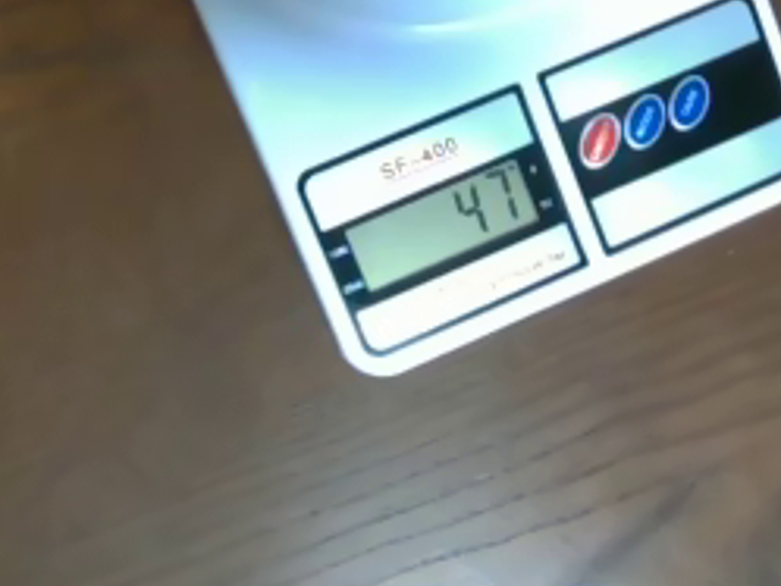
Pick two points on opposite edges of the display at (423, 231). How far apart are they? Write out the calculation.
True size ≈ 5.1 cm
Endpoints: (358, 259), (526, 189)
Size in the image = √((526 − 358)² + (259 − 189)²) = 182 px
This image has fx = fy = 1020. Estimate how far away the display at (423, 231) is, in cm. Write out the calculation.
Depth = focal length × true size / size in the image = 1020 × 5.1 / 182 = 28.6 cm
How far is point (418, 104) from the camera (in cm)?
28.1
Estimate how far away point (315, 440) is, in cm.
29.4
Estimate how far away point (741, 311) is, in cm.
31.0
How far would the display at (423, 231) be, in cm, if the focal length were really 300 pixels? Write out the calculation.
Depth = focal length × true size / size in the image = 300 × 5.1 / 182 = 8.4 cm
